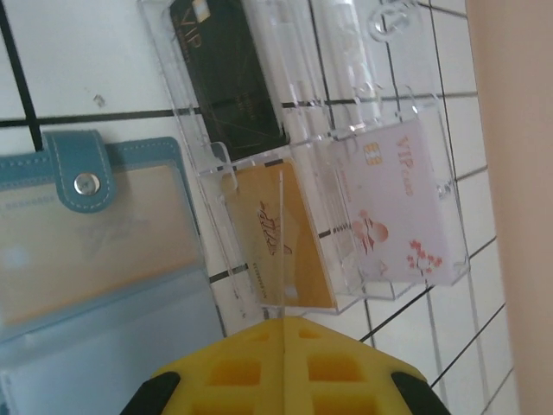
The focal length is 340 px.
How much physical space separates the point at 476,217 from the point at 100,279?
44.1 centimetres

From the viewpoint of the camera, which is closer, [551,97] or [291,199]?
[291,199]

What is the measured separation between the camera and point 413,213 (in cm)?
18.4

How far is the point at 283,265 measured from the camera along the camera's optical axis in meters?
0.200

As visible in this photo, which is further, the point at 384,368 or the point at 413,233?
the point at 413,233

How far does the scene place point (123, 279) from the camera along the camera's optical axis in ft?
0.540

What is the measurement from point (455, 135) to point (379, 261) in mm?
282

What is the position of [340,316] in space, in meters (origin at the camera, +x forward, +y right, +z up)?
(0.273, 0.051, -0.084)

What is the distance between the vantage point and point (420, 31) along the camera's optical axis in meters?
0.366

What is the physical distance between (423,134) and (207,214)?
0.127m

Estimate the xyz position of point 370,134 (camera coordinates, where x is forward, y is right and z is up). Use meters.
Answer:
(0.185, 0.051, 0.041)

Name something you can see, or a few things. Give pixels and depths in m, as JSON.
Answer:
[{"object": "gold card", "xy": [307, 250], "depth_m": 0.188}, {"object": "white blossom-printed card", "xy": [402, 204], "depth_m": 0.186}, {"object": "black card", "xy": [225, 79], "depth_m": 0.180}]

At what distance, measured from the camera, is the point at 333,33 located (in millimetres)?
279

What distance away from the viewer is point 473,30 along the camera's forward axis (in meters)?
0.449

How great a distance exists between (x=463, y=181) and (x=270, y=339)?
0.418 meters

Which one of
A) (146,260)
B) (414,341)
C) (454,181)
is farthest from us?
(454,181)

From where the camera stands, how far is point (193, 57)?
0.617 ft

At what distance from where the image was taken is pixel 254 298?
22.3 cm
